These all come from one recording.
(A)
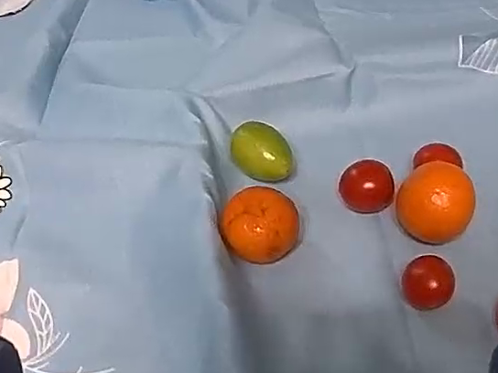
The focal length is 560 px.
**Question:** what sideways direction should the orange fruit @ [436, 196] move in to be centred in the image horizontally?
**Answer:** left

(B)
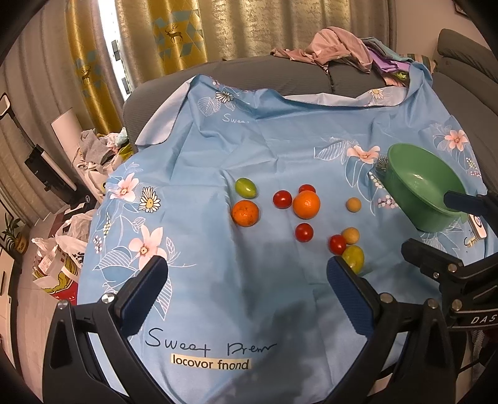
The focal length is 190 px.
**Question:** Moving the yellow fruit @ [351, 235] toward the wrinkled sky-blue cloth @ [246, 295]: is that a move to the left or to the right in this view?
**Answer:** left

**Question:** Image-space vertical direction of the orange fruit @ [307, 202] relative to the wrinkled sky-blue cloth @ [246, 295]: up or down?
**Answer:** up

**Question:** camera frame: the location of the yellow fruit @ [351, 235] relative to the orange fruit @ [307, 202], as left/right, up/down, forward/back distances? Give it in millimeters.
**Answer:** right: 63 / down: 48 / back: 33

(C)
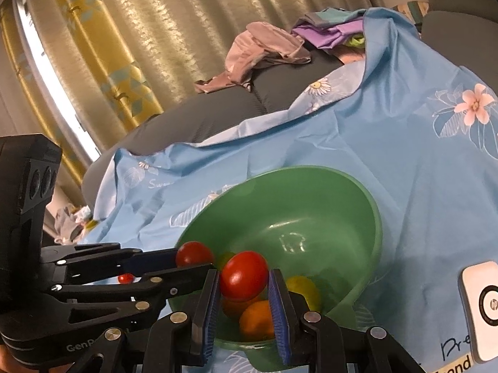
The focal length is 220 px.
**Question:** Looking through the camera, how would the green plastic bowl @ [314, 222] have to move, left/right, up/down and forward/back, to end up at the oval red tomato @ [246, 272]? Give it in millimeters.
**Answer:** left: 84 / down: 23 / back: 151

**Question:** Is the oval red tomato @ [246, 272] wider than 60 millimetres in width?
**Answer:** No.

